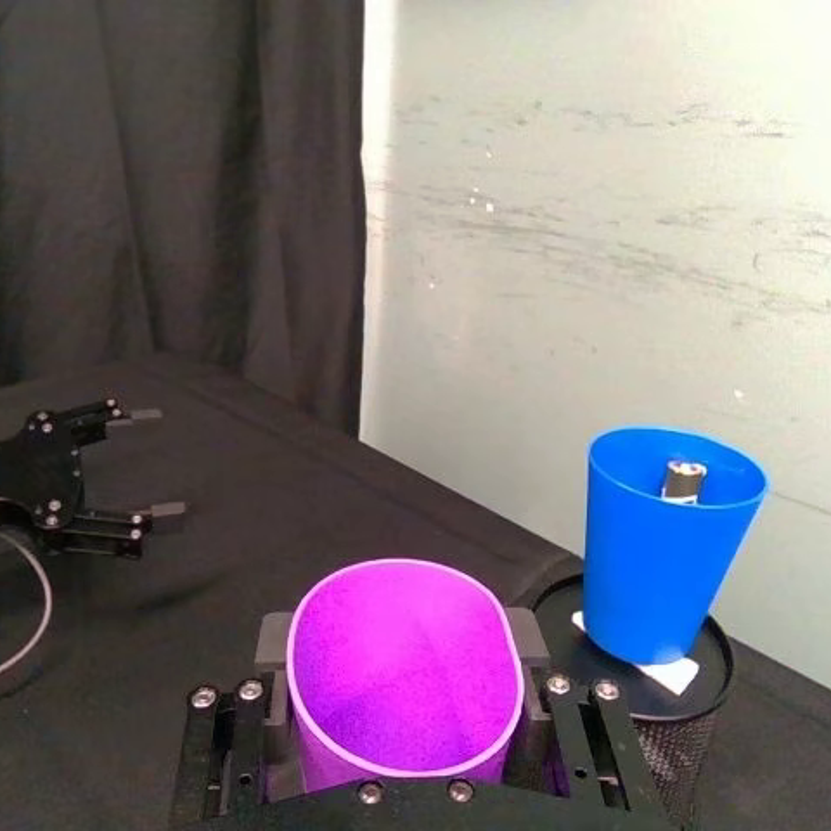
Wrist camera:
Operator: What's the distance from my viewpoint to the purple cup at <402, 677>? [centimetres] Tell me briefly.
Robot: Close to 16.8 centimeters.
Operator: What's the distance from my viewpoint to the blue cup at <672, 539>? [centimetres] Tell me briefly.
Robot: Close to 23.8 centimeters.
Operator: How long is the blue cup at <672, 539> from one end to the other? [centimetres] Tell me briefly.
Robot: 9.3 centimeters end to end.
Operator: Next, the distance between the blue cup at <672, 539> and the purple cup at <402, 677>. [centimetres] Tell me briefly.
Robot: Approximately 12.5 centimeters.
